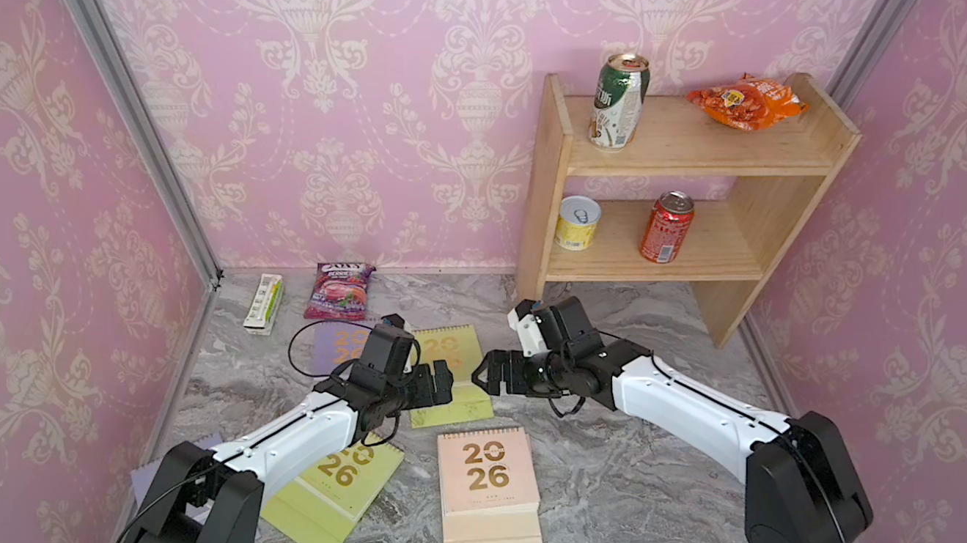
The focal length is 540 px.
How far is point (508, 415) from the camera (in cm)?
100.0
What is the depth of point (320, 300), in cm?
113.9
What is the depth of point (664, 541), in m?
0.859
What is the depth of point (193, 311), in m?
1.210
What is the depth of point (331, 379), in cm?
68.4
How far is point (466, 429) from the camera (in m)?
0.988
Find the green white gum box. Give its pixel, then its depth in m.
(262, 313), 1.095 m
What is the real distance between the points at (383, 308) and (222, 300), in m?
0.351
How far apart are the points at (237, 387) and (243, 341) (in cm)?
11.1
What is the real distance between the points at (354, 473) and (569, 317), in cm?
45.8
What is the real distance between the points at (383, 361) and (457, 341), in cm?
40.9
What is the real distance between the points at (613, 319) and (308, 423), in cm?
76.9
